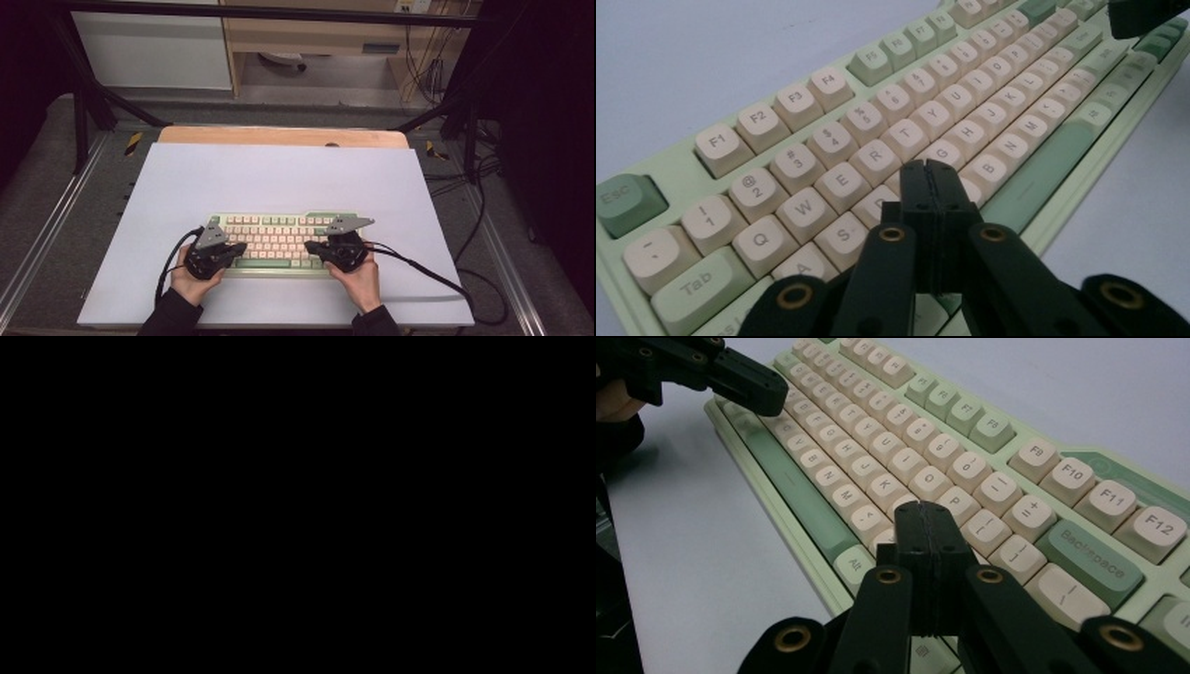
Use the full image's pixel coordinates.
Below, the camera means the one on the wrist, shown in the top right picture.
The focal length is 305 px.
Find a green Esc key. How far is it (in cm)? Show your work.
Position in the image: (627, 203)
Opposite edges: (614, 178), (642, 225)
Size in the image = sqrt((642 - 614)^2 + (225 - 178)^2) = 55 px
Physical size ≈ 2.0 cm
Distance = focal length * physical size / size in the image = 305 * 2.0 / 55 = 11.1 cm
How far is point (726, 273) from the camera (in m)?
0.103
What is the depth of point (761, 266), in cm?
10.7
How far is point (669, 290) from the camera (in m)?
0.098
